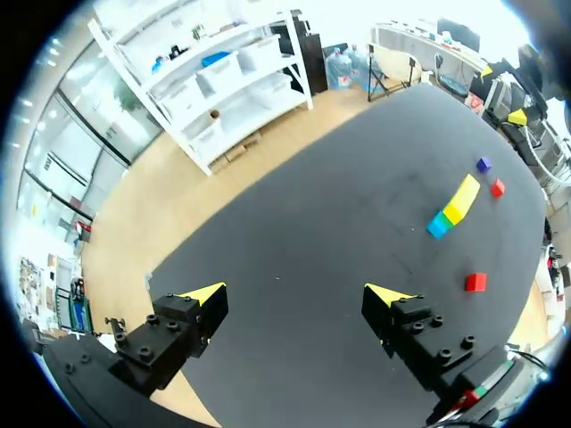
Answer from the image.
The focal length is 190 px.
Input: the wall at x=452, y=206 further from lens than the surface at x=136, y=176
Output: no
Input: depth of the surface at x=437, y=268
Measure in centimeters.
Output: 24.7
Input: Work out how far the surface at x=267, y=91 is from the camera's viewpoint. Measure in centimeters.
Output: 122.9
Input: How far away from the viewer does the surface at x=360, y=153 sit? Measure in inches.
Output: 14.6
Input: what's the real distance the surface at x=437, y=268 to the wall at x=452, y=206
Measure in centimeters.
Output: 11.6
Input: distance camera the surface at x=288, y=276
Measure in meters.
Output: 0.303
